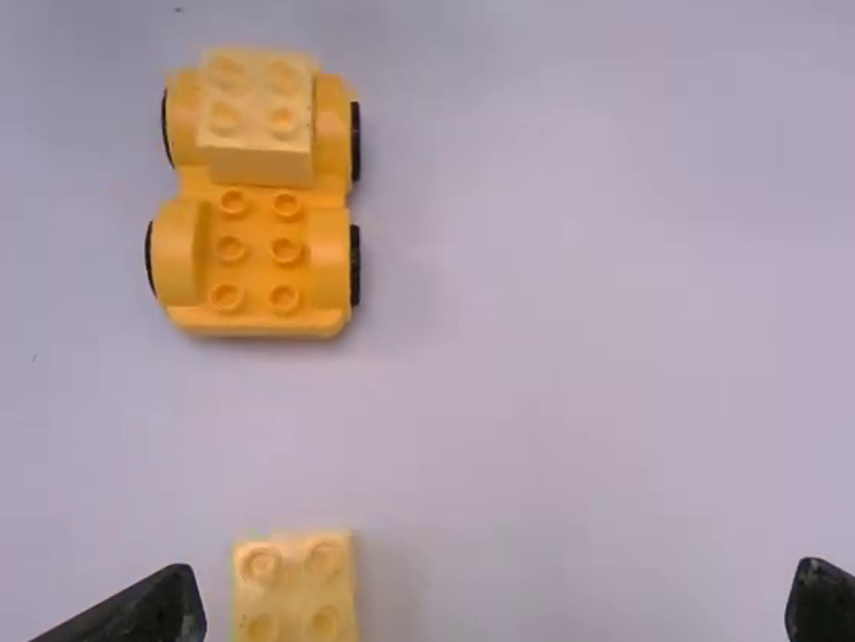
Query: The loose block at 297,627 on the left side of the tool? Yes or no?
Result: Yes.
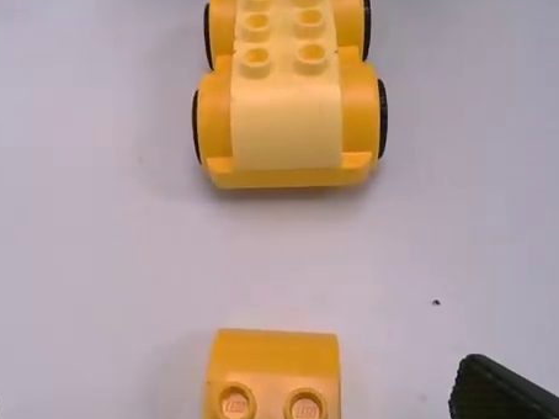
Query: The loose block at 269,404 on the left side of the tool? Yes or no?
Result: No.
